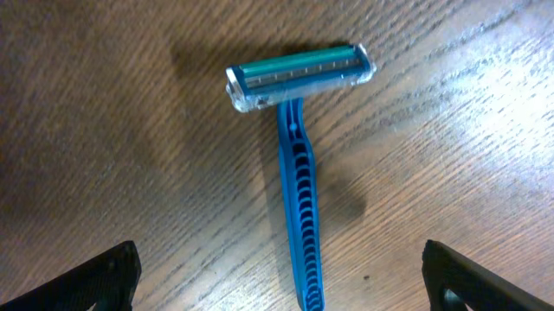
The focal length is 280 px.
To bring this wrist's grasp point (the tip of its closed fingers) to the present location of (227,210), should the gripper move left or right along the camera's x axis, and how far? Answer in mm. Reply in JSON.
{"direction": "left", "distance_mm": 19}

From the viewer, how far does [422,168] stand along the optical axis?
10.6cm

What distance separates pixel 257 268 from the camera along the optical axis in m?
0.129

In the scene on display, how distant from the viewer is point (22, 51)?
0.291ft

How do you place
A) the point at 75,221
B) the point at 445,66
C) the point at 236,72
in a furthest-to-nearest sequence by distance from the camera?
the point at 75,221
the point at 445,66
the point at 236,72

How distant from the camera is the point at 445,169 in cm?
10.7

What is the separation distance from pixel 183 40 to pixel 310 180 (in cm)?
6.2

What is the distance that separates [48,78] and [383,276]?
15.6cm

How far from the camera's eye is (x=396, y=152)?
0.103 m

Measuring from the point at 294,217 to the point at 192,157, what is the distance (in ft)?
0.143

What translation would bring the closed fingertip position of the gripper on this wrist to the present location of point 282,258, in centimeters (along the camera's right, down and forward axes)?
(0.4, 1.2, 3.2)

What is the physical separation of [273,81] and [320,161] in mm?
43

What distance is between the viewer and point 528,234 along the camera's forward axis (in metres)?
0.120

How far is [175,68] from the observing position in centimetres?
9.1

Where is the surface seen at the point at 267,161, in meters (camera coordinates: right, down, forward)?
(-0.002, 0.003, 0.105)

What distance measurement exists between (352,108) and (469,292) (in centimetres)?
6.1

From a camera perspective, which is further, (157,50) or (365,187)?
(365,187)

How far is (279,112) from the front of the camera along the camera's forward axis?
0.090 m

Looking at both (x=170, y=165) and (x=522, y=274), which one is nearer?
(x=170, y=165)

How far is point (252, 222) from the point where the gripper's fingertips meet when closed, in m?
0.025

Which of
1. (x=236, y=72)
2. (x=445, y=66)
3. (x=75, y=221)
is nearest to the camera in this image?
(x=236, y=72)

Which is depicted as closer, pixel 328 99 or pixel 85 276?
pixel 85 276

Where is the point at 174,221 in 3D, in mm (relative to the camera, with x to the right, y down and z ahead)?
(-42, 28, 118)

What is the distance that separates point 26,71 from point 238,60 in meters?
0.070

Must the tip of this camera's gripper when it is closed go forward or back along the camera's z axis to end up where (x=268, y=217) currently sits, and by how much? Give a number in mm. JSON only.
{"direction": "forward", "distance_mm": 22}

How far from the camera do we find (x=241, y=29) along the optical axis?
8.6 centimetres

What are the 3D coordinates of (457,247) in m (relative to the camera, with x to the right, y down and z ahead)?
(0.081, 0.041, 0.123)
